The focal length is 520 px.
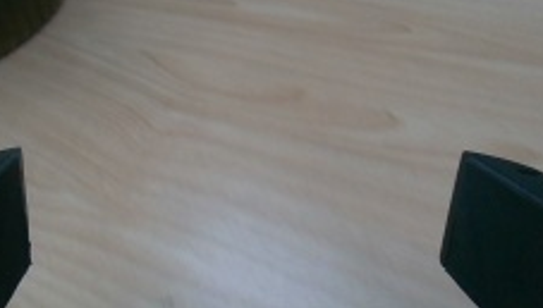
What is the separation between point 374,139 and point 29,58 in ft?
0.66

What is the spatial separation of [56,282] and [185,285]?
0.05 metres

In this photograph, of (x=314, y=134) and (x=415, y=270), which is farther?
(x=314, y=134)

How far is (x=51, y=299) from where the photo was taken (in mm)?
174

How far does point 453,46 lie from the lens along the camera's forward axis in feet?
0.82

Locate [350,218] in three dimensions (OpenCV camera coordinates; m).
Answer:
(0.027, 0.023, 0.189)

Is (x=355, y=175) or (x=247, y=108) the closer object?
(x=355, y=175)

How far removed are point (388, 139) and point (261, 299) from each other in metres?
0.08

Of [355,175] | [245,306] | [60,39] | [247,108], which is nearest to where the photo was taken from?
[245,306]

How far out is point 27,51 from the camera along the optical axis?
0.29 m

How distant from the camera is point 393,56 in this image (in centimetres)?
25.1

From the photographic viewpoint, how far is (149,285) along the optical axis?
17.6cm

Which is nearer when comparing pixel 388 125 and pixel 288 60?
pixel 388 125

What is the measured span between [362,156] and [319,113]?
31mm

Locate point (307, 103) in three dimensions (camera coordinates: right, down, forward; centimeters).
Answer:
(1.5, -2.2, 23.3)

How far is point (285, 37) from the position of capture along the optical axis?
10.71 inches

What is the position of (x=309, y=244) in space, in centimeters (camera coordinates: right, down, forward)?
(1.2, 3.1, 18.3)

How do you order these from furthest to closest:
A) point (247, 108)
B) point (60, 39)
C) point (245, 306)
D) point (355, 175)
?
point (60, 39)
point (247, 108)
point (355, 175)
point (245, 306)

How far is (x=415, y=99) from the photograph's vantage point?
0.23m

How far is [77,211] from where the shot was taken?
20.2 centimetres

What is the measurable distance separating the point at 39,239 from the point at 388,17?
19.7 cm

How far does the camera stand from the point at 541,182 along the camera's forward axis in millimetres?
88

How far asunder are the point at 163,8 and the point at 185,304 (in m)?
0.20
